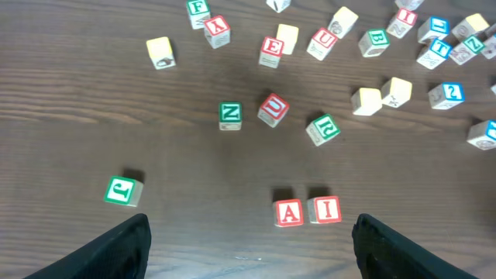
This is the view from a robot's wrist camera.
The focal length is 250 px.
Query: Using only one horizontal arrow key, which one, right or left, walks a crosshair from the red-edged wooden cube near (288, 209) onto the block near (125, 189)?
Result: left
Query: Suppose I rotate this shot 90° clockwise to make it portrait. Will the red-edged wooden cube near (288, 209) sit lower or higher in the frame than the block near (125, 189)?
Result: lower
